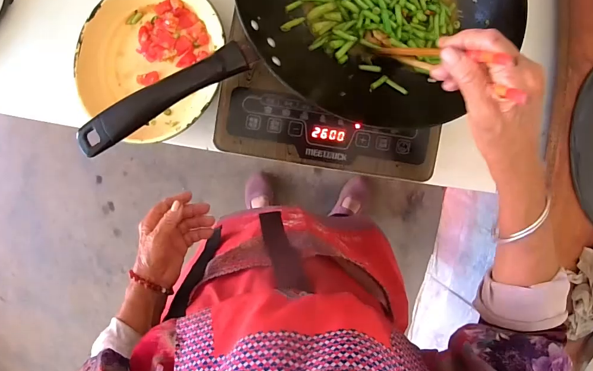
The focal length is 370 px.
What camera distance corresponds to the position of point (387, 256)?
0.61 meters

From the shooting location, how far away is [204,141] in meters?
0.49

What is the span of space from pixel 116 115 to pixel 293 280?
23.5 centimetres

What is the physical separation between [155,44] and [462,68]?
1.308ft

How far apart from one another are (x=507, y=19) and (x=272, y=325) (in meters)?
0.39

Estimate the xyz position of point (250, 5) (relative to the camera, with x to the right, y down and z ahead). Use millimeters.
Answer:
(-48, -180, 336)

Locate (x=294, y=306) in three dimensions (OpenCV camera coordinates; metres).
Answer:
(-0.002, 0.091, 0.263)

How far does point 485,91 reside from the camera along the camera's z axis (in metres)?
0.22

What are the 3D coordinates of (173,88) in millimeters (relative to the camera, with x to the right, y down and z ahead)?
(-111, -85, 306)

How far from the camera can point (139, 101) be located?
0.30 meters

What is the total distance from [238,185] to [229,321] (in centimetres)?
89.1

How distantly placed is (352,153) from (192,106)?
0.22 m

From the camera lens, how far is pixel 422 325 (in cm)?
112.0

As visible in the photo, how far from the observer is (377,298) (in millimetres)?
414

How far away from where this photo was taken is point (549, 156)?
459 mm

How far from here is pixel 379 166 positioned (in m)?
0.44

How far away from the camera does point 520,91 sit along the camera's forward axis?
0.20m
